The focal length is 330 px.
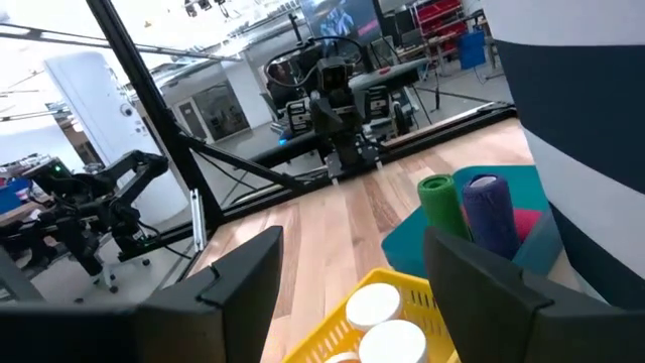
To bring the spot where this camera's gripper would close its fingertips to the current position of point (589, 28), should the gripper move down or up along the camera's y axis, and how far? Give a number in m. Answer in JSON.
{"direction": "up", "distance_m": 0.076}

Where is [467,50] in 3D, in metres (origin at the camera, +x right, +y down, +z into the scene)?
(2.166, -1.982, 4.871)

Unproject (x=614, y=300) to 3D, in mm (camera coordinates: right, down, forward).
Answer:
(200, 81, 223)

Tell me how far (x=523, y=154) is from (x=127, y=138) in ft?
15.198

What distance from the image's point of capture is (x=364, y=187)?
68.0 cm

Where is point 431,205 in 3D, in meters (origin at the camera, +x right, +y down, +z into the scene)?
(0.106, 0.021, 0.317)

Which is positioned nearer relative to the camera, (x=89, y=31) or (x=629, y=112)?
(x=629, y=112)

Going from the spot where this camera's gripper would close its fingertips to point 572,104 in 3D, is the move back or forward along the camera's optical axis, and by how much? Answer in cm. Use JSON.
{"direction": "forward", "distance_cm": 4.9}

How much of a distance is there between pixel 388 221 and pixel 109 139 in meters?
4.403

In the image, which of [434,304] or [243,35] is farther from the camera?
[243,35]

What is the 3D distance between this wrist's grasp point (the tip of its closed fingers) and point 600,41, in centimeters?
11.5

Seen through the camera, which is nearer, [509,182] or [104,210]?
[509,182]

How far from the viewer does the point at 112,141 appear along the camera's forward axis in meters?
3.984

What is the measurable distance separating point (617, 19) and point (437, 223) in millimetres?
236

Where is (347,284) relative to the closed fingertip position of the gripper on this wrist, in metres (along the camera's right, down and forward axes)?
(0.020, 0.108, 0.297)

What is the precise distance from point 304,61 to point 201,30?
4344mm

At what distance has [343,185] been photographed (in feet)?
2.429

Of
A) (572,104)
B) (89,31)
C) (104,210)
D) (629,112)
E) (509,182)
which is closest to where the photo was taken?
(629,112)

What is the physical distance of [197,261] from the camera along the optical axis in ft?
2.166

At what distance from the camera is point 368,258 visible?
0.442m

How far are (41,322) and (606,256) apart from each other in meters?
0.269

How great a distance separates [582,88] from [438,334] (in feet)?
0.721

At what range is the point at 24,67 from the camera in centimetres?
362.9

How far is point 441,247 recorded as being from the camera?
9.1 cm

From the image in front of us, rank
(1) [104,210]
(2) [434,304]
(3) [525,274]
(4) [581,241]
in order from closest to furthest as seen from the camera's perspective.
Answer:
(3) [525,274] < (4) [581,241] < (2) [434,304] < (1) [104,210]

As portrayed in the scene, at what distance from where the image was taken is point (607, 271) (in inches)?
8.34

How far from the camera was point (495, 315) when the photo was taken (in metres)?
0.068
